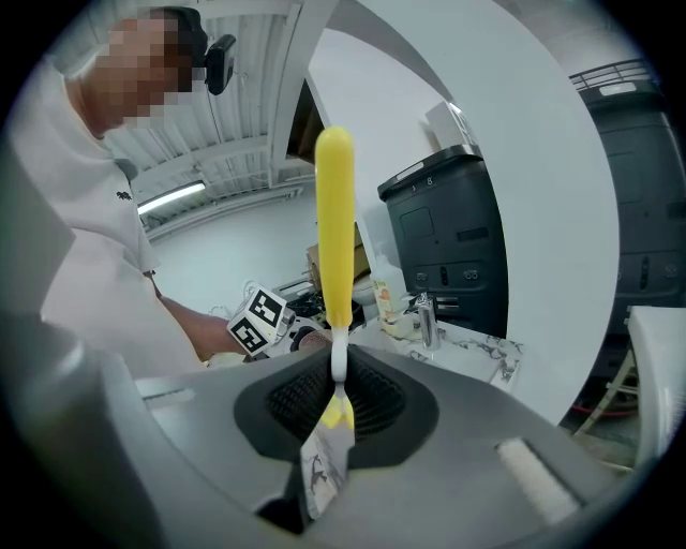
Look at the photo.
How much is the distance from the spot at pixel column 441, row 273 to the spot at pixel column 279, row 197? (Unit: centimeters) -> Roughly 368.5 centimeters.
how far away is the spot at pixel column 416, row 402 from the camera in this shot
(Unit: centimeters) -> Roughly 4.8 centimeters.
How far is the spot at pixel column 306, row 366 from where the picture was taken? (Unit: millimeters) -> Roughly 75 millimeters.
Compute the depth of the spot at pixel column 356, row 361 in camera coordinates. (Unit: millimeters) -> Roughly 87 millimeters.
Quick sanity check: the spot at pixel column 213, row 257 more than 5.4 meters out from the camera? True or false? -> False.
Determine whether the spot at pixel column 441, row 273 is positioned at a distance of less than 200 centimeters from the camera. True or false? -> True.
